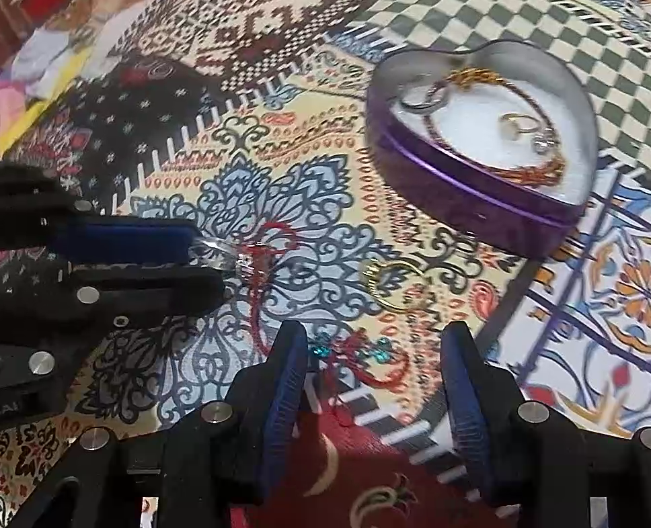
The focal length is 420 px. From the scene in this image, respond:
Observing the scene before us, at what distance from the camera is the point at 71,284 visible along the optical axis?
0.11 metres

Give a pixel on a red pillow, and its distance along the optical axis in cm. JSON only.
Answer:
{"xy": [383, 527], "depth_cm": 9.8}

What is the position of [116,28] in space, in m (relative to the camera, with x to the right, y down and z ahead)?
(-0.222, -0.233, 0.337)

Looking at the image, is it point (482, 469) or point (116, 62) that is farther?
point (116, 62)

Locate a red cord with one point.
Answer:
(255, 312)

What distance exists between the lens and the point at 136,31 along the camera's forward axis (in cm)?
31.7

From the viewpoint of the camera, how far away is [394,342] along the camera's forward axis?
0.440 feet

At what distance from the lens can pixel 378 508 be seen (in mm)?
102

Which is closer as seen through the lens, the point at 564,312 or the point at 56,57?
the point at 564,312

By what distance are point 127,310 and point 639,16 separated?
1.470 ft

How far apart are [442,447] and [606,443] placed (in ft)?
0.18

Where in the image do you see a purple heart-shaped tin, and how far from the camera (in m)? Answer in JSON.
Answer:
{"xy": [483, 191], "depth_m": 0.134}

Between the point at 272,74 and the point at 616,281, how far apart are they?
215 mm

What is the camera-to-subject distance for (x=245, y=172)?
0.628 ft

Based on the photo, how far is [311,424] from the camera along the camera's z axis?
0.398ft

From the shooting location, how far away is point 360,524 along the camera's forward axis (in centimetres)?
9.9

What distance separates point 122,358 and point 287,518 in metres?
0.08

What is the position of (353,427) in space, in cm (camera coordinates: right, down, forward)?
(0.8, 5.0, 11.9)

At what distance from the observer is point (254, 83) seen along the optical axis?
8.96 inches

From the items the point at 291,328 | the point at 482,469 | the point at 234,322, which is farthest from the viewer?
the point at 234,322

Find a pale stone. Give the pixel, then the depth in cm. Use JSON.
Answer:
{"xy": [393, 285], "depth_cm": 14.6}
